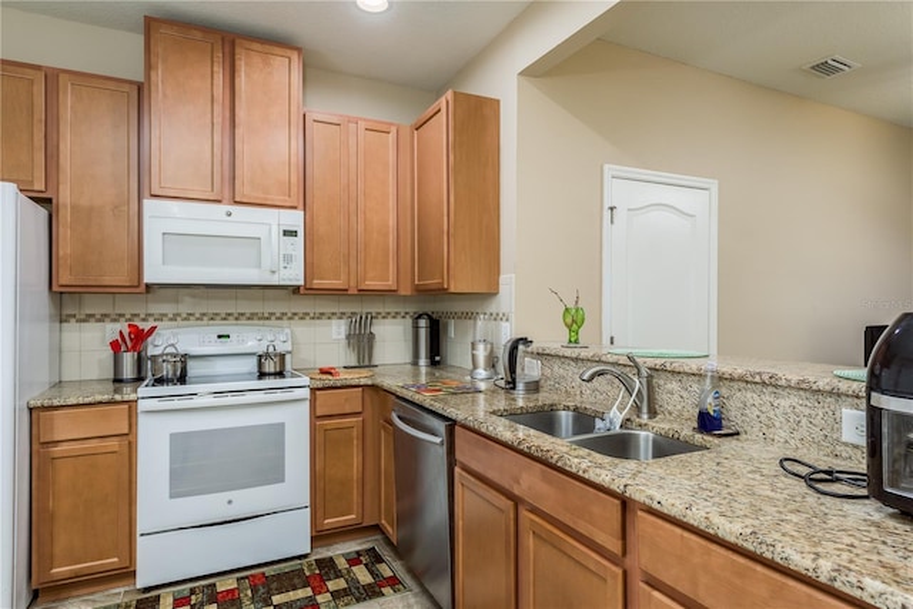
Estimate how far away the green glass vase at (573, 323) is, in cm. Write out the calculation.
Edge pixels: (573, 306), (573, 344)
Physical size ≈ 18.6 cm
Apparent size = 344 - 306 = 38 px
Focal length ≈ 520 px
Depth = focal length * physical size / apparent size = 520 * 18.6 / 38 = 254.5 cm
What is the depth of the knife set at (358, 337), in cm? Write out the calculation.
Edge pixels: (360, 313), (360, 367)
Physical size ≈ 34.9 cm
Apparent size = 367 - 313 = 54 px
Depth = focal length * physical size / apparent size = 520 * 34.9 / 54 = 336.1 cm
